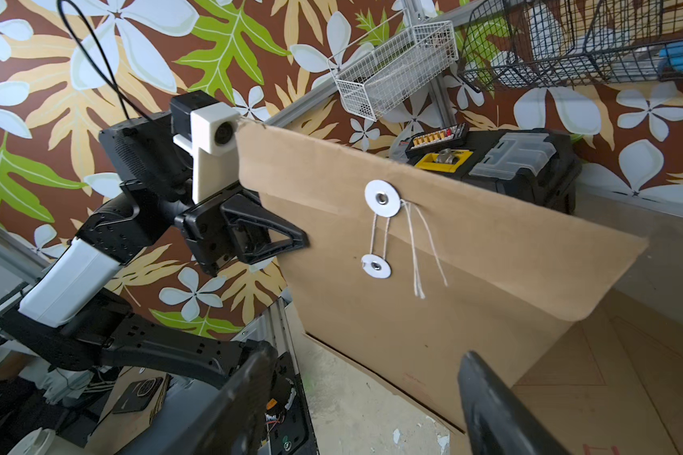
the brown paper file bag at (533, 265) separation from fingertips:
3.7 inches.
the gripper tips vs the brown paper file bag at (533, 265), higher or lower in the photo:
Lower.
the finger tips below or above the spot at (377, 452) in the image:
Above.
